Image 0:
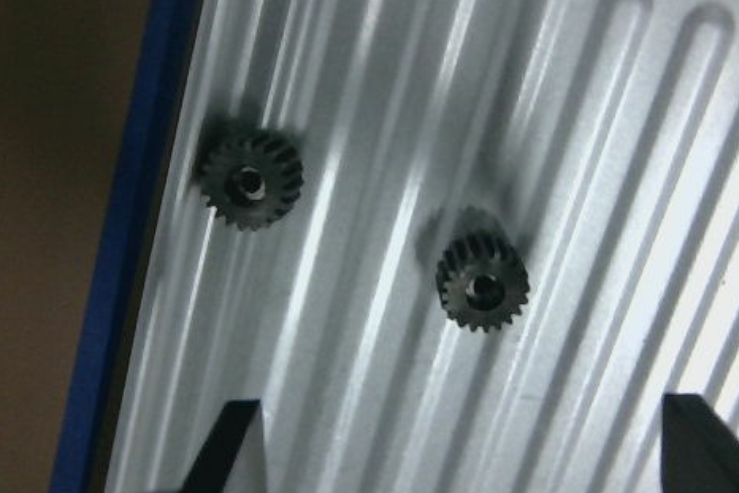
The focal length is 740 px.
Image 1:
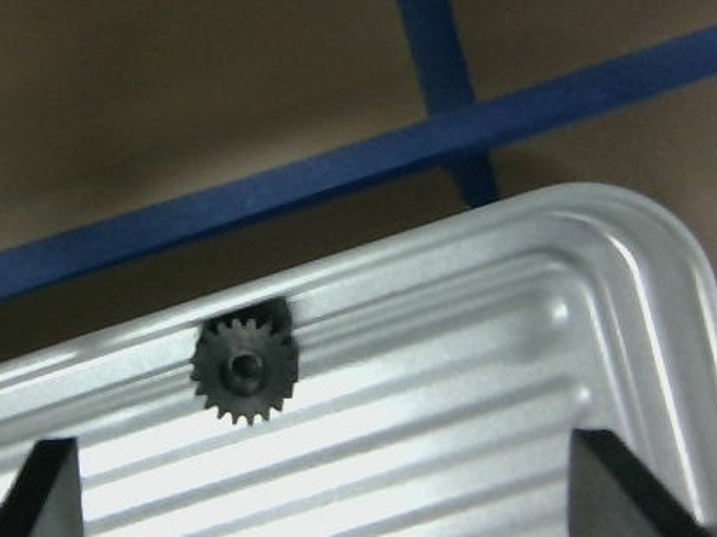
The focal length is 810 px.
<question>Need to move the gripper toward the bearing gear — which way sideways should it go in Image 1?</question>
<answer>left</answer>
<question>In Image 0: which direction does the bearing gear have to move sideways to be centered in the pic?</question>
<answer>left</answer>
